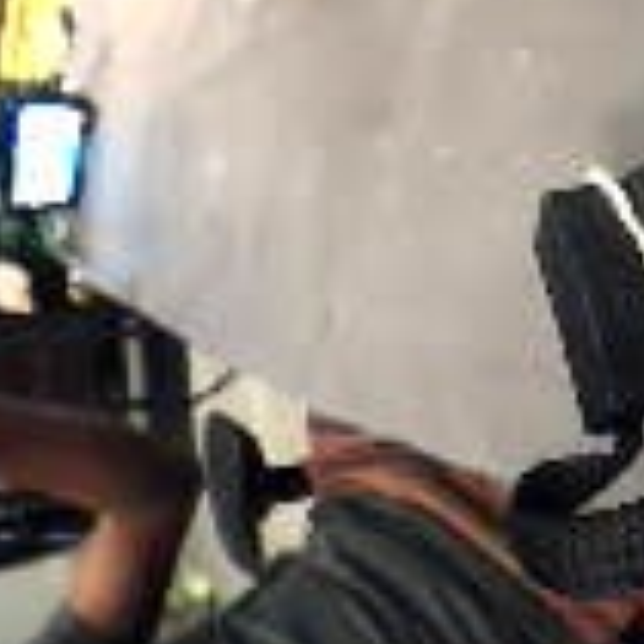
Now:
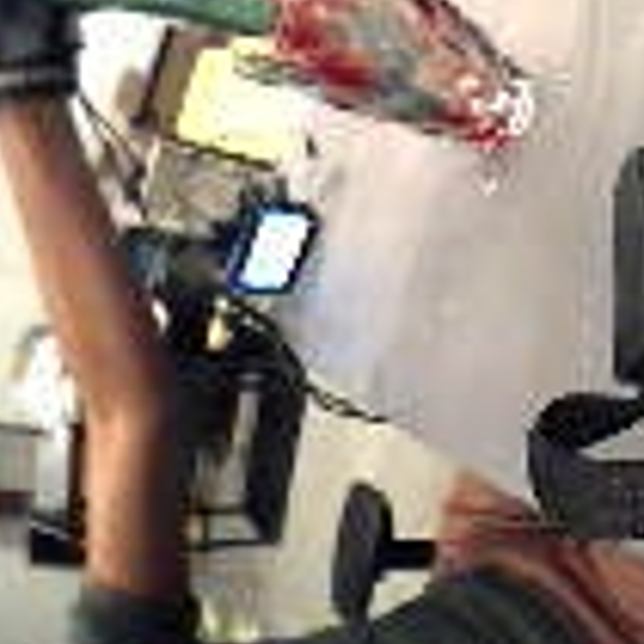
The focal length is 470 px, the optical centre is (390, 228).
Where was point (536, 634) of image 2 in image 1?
[425, 575]
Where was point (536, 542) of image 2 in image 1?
[409, 460]
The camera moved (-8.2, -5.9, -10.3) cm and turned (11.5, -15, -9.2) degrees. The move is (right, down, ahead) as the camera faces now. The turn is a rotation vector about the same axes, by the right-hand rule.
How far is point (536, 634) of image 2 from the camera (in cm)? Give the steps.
Match in image 1: (425, 575)
Lens distortion: too large to triangulate
Depth by eye ≈ 32.3 cm
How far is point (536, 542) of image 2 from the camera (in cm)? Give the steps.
Match in image 1: (409, 460)
Lens distortion: too large to triangulate
Depth by eye ≈ 42.4 cm
